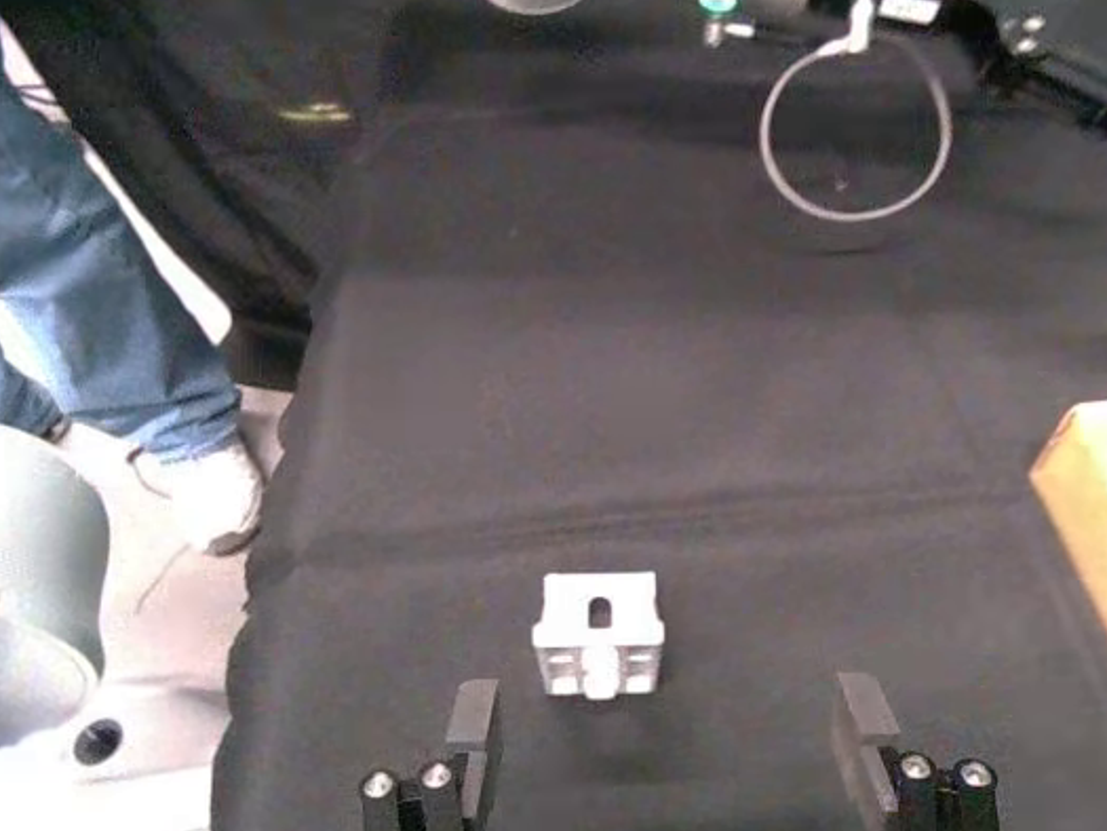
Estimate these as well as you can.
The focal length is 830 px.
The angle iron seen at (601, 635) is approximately 4 cm in width.
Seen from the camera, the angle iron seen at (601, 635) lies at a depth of 23 cm.
